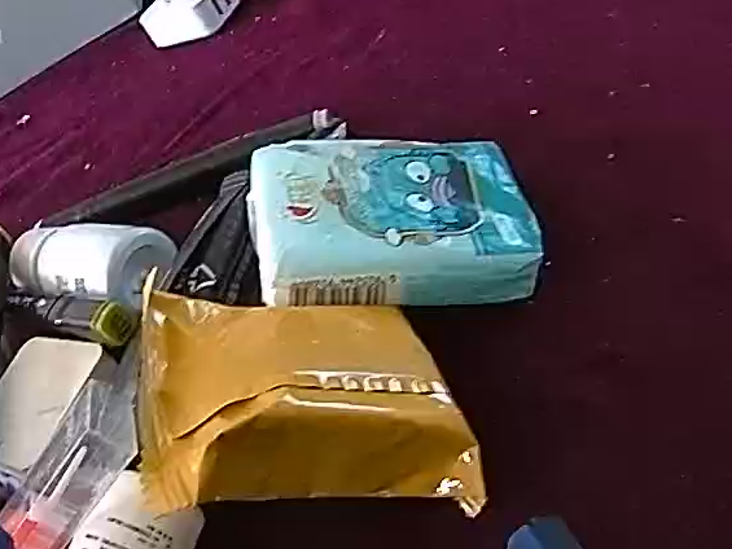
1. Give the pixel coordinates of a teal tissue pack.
(389, 222)
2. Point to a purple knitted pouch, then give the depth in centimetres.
I don't see the purple knitted pouch anywhere in the frame.
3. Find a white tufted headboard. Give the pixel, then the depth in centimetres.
This image doesn't seem to have a white tufted headboard in it.
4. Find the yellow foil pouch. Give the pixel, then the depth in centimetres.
(298, 409), 16 cm
